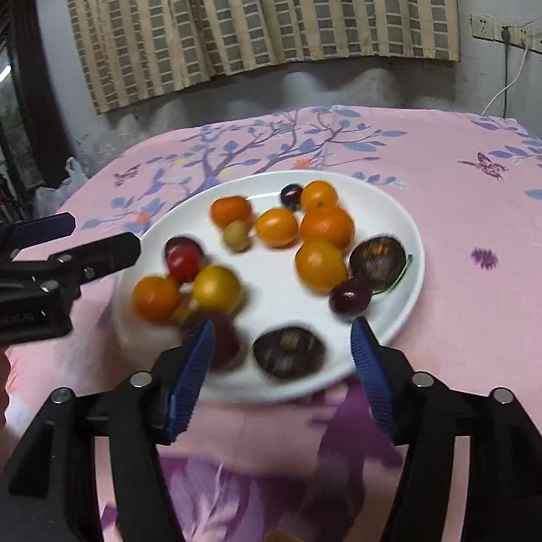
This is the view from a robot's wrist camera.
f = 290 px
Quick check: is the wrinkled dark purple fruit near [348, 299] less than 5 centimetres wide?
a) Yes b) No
a

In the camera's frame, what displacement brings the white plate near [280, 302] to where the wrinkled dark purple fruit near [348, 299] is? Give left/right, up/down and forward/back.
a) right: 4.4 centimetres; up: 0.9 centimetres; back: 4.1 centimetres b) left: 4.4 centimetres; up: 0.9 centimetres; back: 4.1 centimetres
a

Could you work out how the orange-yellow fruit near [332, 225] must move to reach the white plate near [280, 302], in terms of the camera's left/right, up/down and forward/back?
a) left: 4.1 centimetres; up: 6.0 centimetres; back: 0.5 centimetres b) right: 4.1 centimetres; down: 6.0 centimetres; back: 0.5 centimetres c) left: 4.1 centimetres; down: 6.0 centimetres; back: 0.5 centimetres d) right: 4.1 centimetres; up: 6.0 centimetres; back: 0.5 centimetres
c

